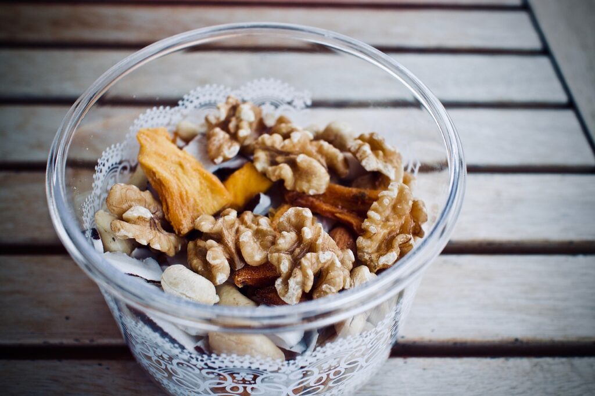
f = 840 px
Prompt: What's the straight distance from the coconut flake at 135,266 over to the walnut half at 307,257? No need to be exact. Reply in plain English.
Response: The actual distance between the coconut flake at 135,266 and the walnut half at 307,257 is close to 2in.

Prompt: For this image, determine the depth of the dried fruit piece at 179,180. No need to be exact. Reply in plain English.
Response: The dried fruit piece at 179,180 appears at a camera distance of 9in.

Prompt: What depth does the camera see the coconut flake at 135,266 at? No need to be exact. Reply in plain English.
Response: The range from the camera to the coconut flake at 135,266 is 9in.

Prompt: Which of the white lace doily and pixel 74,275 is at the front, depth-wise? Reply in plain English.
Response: Checking the white lace doily against pixel 74,275, the one with less depth is the white lace doily.

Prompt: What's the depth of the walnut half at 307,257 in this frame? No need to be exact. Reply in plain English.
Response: From the look of it, the walnut half at 307,257 is 9in from the camera.

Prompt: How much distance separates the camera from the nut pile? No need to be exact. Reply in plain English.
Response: The nut pile has a depth from the camera of 10in.

